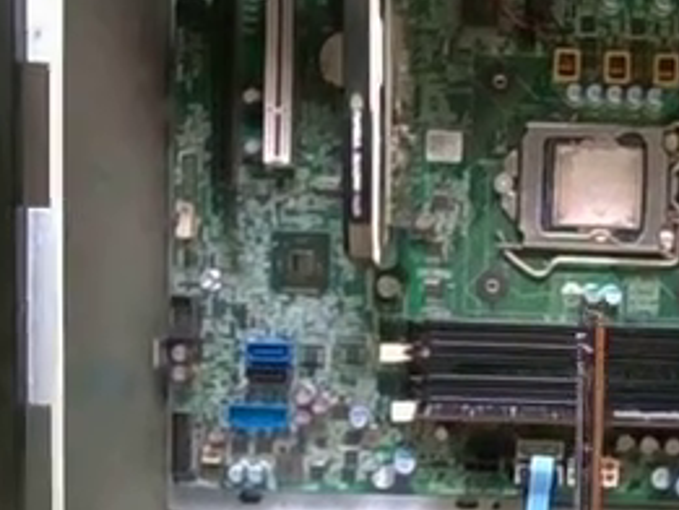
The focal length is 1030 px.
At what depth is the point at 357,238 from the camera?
323mm

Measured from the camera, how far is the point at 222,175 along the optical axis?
0.392 meters

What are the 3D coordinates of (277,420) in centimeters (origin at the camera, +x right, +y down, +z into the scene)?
(-2.3, 6.2, 39.0)

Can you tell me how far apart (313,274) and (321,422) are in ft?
0.183

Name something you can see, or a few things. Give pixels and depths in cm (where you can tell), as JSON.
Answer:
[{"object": "green motherboard", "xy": [451, 81], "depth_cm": 38.7}, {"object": "ram", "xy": [591, 495]}]

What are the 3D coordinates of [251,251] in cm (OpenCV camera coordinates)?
(-3.2, -0.1, 39.5)

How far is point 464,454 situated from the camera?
38.3 cm

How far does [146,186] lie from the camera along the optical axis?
380 mm

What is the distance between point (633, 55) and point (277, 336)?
168 millimetres

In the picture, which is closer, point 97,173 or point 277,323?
point 97,173

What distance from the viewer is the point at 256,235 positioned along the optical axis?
395 millimetres

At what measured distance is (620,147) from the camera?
373 mm

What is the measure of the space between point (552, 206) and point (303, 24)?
112 mm

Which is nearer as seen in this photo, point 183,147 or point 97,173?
point 97,173

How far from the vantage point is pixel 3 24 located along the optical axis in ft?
0.809

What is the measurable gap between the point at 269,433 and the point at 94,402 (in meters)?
0.082

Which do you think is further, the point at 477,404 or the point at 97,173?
the point at 477,404

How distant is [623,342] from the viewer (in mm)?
370
